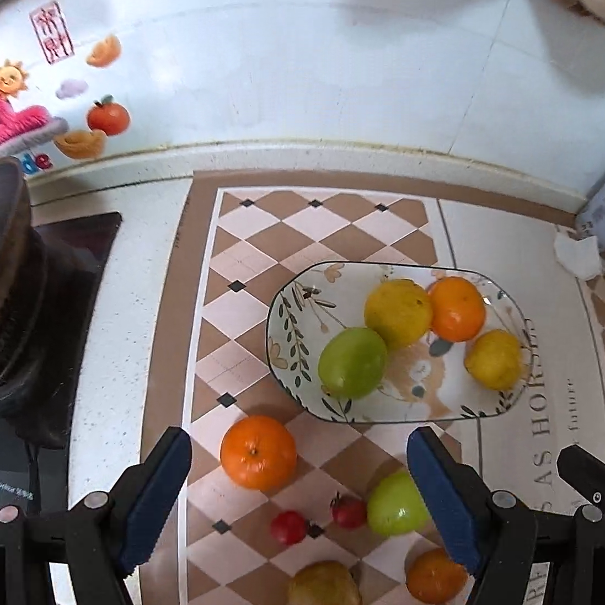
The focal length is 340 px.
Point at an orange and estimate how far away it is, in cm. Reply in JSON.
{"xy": [260, 455], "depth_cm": 24.6}
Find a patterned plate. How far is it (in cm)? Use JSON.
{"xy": [425, 386], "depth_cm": 30.6}
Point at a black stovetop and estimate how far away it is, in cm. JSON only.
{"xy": [20, 431], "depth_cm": 28.1}
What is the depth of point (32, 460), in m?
0.27
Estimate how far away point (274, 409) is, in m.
0.31
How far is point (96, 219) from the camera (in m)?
0.39
